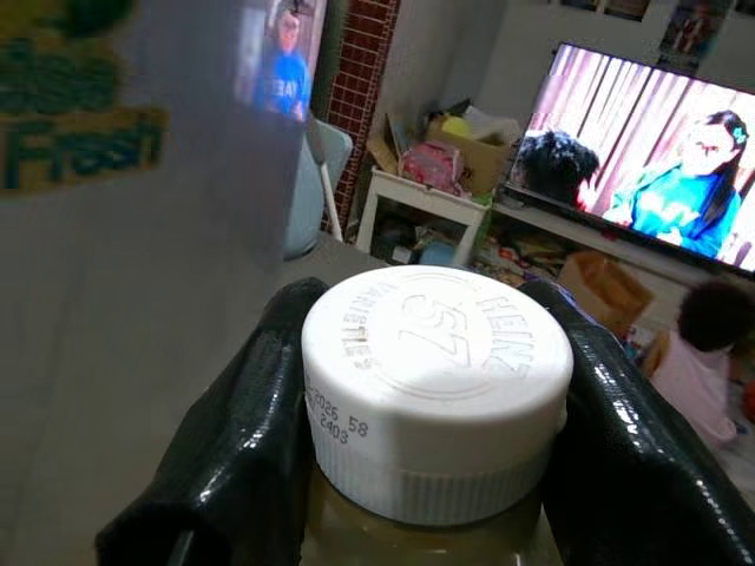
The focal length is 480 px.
**Tell me if the white screw cap would slide into a 2 inches opening without touching the sides. Answer yes or no.**
yes

